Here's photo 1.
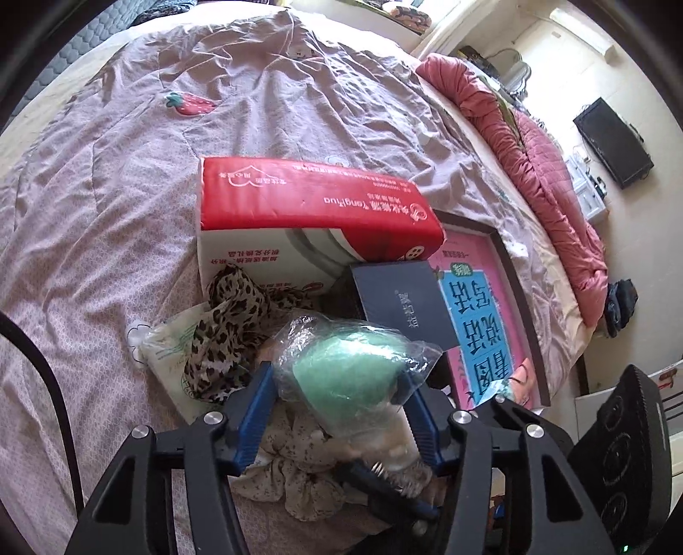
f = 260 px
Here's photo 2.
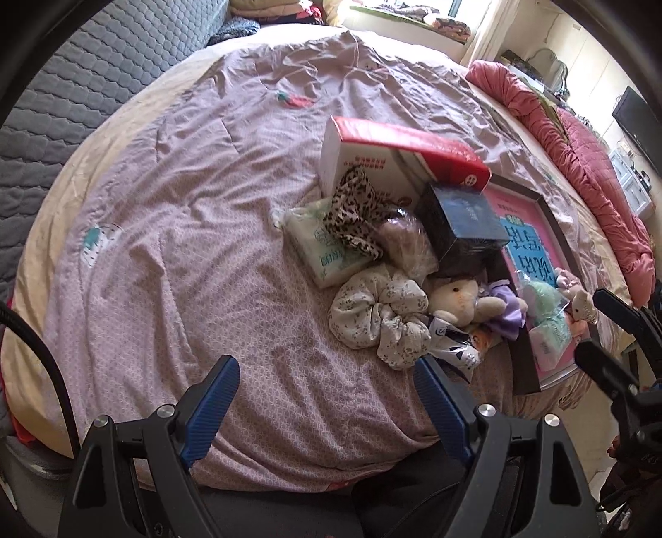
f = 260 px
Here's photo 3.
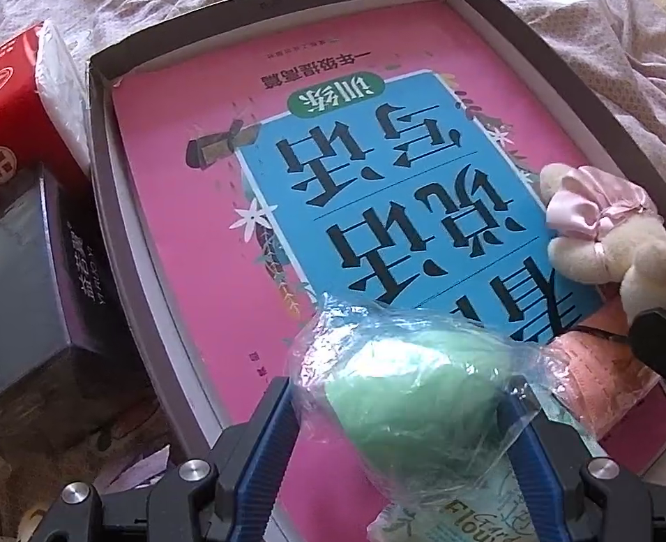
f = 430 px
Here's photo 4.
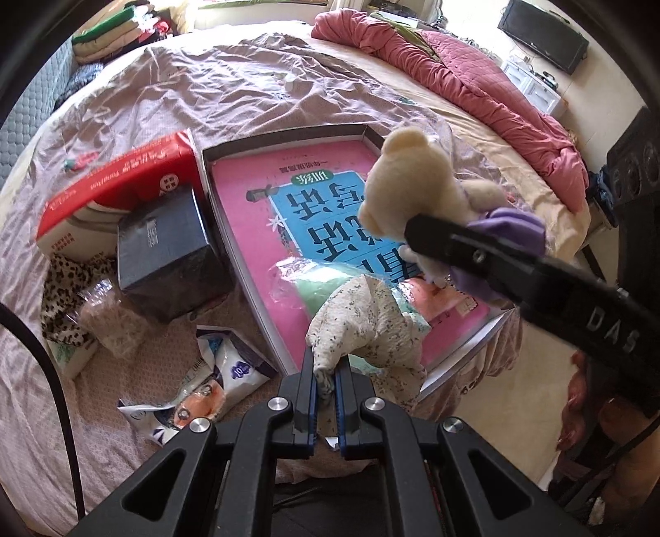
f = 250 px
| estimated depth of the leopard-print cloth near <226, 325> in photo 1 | 134 mm |
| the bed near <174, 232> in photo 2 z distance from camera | 209 mm |
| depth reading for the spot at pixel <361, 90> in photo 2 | 399 mm |
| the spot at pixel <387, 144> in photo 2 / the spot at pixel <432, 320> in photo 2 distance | 161 mm |
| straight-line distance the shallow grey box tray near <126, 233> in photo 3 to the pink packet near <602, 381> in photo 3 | 190 mm |
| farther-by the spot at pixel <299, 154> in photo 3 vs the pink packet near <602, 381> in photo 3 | 52 mm |
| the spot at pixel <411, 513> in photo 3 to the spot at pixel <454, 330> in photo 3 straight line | 57 mm |
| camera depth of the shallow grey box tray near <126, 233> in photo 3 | 150 mm |
